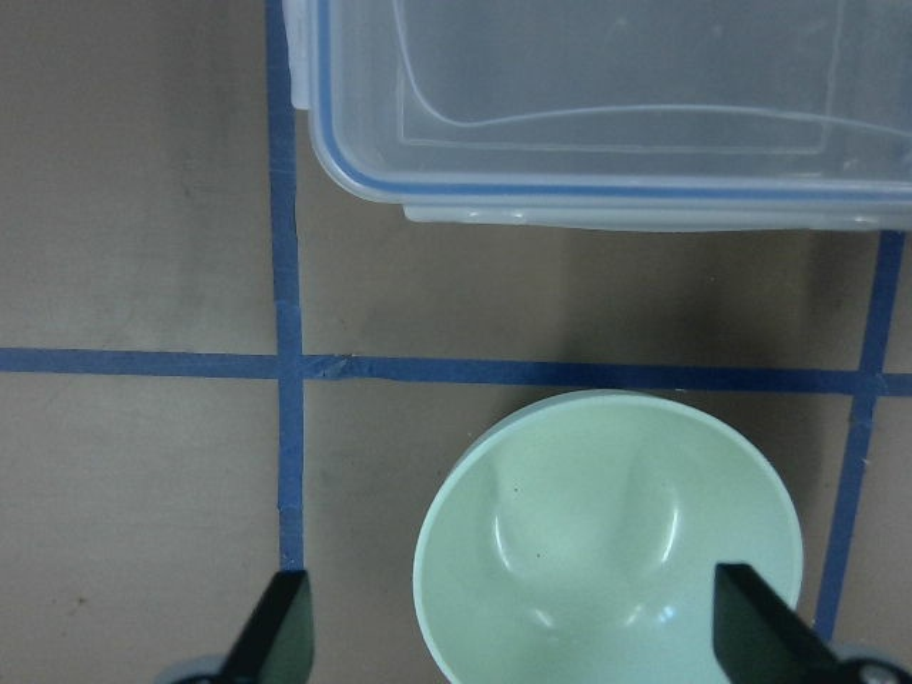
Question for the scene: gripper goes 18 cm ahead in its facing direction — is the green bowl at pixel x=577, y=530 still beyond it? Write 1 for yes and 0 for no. 0
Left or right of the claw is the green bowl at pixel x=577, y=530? right
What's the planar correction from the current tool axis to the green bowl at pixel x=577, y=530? right 3.9 cm and down 3.7 cm
